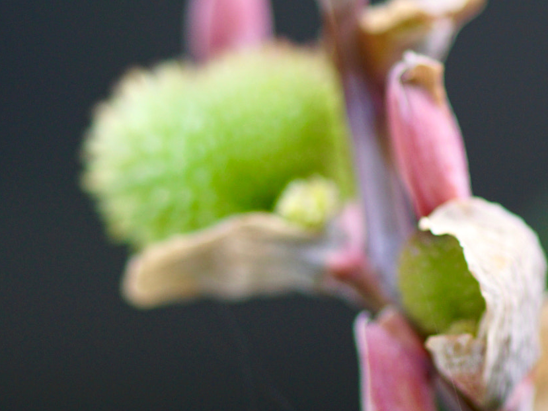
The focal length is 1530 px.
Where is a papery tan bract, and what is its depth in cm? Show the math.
Pixel: (240, 261)
Opposite edges: (123, 277), (359, 242)
Apparent size = sqrt((359 - 123)**2 + (277 - 242)**2) = 239 px
Real size ~ 1.8 cm
Depth = focal length * real size / apparent size = 1530 * 1.8 / 239 = 11.5 cm
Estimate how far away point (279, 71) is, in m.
0.118
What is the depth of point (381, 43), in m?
0.111
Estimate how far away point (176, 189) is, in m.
0.118
